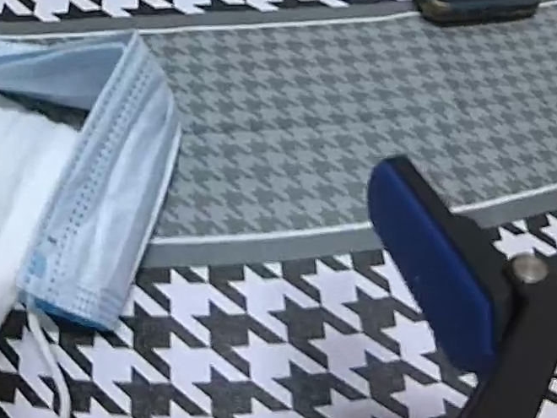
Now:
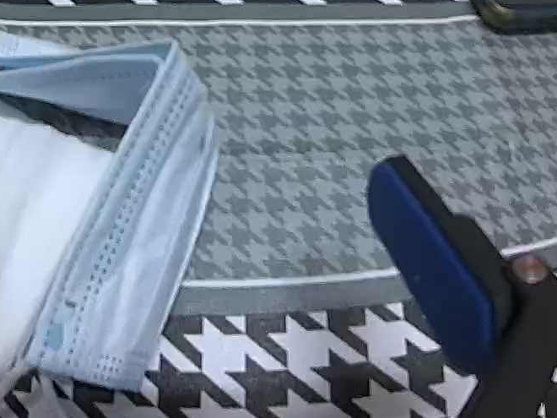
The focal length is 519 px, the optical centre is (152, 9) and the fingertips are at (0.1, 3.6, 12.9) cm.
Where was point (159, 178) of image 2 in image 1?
[126, 142]
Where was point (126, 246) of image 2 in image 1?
[99, 196]
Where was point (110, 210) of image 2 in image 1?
[84, 165]
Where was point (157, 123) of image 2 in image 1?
[122, 95]
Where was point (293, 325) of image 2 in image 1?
[250, 274]
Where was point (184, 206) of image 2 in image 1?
[150, 168]
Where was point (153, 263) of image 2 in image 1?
[123, 213]
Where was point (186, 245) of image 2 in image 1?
[153, 205]
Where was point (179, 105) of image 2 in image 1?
[141, 82]
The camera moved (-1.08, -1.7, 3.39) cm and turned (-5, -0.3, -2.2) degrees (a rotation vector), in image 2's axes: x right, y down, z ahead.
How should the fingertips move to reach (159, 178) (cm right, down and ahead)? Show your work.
In image 1: (126, 142)
Lens distortion: small
Without the rotation = (126, 142) rotated by (5, 0.3, 2.2) degrees = (125, 94)
Parallax in y = 94 - 178 = -84 px
Pixels from centre = 94 - 9 = 85 px
Depth = (focal length * move down - pixels from centre * move ahead) / parallax = (519 * (-1.7) - 85 * 3.39) / (-84) = (-882.3 - 288.15) / (-84) = -1170.45 / (-84) = 13.9 cm
Right of the camera ≈ 0.2 cm
Down from the camera ≈ 4.7 cm
Offset = (right, down, depth) - fingertips = (0.2, 4.7, 13.9) - (0.1, 3.6, 12.9) = (0.1, 1.1, 1.0) cm
Between the fingers? maybe
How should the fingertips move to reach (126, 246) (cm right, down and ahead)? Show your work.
In image 1: (99, 196)
Lens distortion: significant, but it mostly cancels in the depth
Without the rotation = (99, 196) rotated by (5, 0.3, 2.2) degrees = (97, 144)
Parallax in y = 144 - 246 = -102 px
Pixels from centre = 144 - 9 = 135 px
Depth = (focal length * move down - pixels from centre * move ahead) / parallax = (519 * (-1.7) - 135 * 3.39) / (-102) = (-882.3 - 457.65) / (-102) = -1339.95 / (-102) = 13.1 cm
Right of the camera ≈ -0.7 cm
Down from the camera ≈ 6.4 cm
Offset = (right, down, depth) - fingertips = (-0.7, 6.4, 13.1) - (0.1, 3.6, 12.9) = (-0.8, 2.8, 0.2) cm
Between the fingers? no
